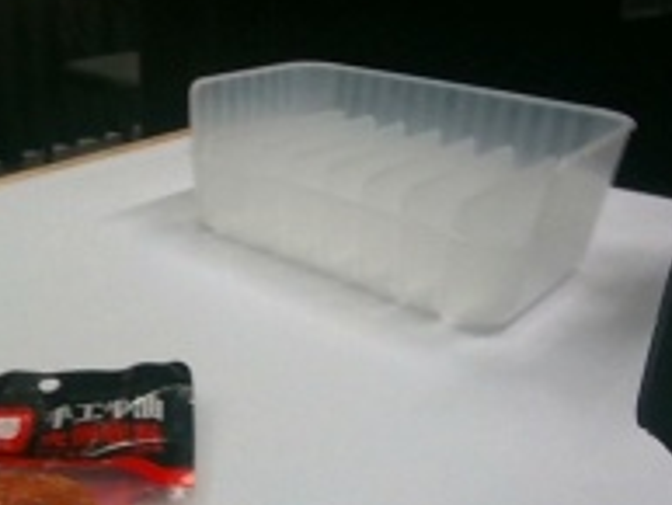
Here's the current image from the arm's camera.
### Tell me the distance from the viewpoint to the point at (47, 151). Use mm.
Somewhere near 2615 mm.

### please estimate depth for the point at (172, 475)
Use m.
The point at (172, 475) sits about 0.259 m away.

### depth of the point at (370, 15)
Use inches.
Roughly 48.6 in.

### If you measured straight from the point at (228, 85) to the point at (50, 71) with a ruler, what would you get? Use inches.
90.1 in or so.

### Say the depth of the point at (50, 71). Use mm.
2526 mm.

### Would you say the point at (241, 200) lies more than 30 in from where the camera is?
No

